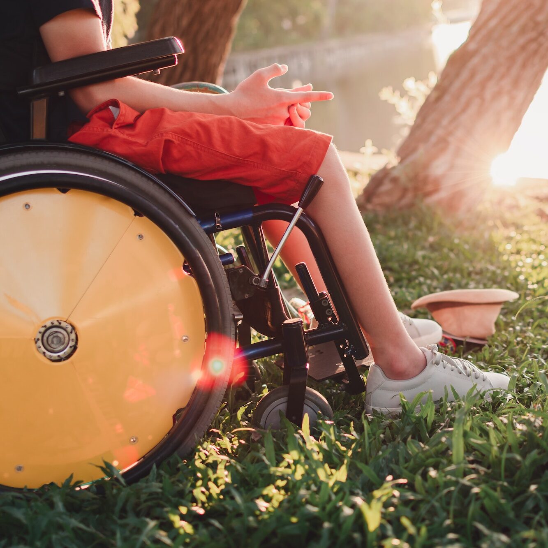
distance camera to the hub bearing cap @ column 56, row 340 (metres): 1.528
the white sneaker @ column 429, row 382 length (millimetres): 266
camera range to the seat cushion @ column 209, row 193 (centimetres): 166.5
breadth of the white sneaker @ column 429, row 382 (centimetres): 10.2
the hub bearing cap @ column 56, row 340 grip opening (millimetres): 64
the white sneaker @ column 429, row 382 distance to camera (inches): 71.5
